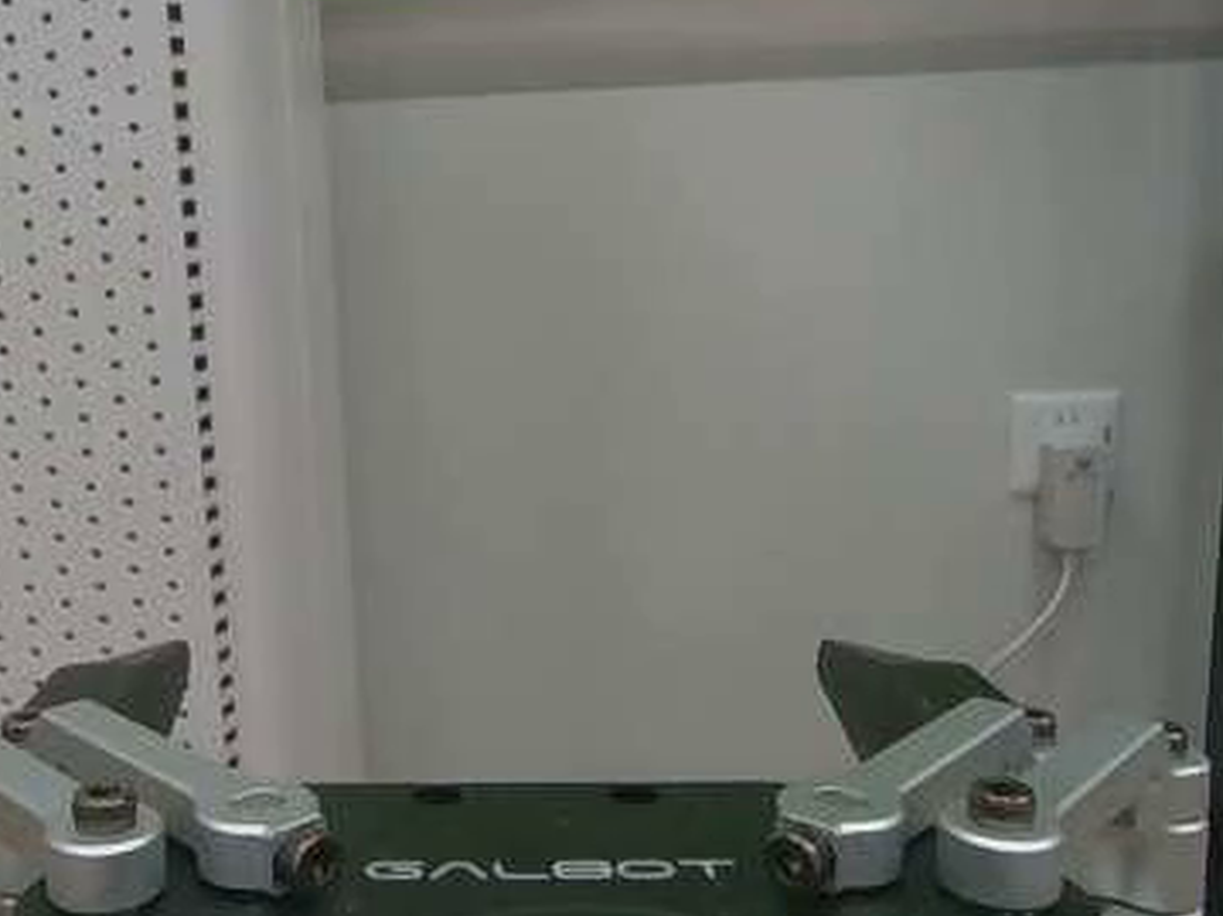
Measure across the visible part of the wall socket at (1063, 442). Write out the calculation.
Physical span ≈ 8.3 cm
Edges: (1010, 442), (1119, 442)
Apparent span = 1119 - 1010 = 109 px
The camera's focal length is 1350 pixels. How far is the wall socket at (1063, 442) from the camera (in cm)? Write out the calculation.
Depth = focal length * physical span / apparent span = 1350 * 8.3 / 109 = 102.8 cm
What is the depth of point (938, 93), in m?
1.025
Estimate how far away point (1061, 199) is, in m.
1.035
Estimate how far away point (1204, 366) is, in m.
1.054
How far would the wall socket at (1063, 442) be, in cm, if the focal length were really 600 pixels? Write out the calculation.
Depth = focal length * physical span / apparent span = 600 * 8.3 / 109 = 45.7 cm
